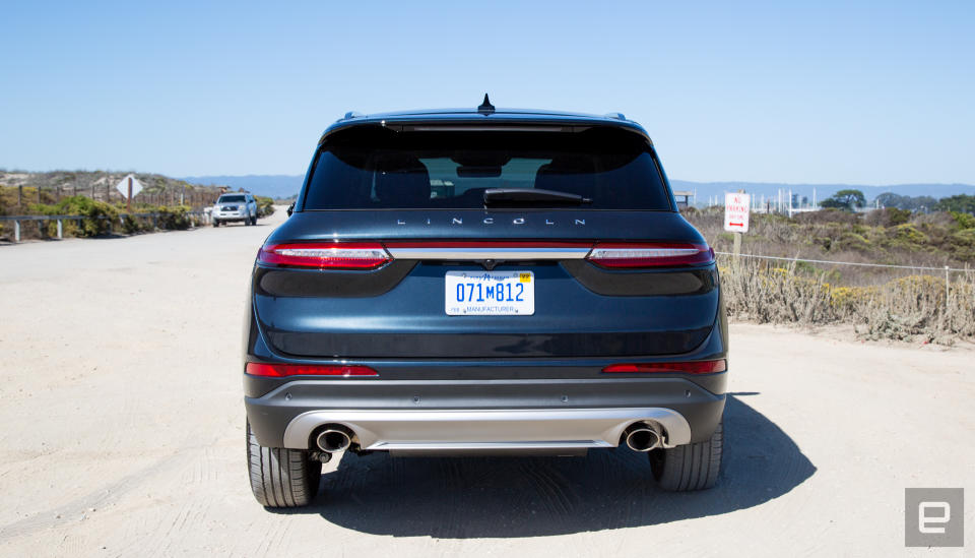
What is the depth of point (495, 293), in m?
3.29
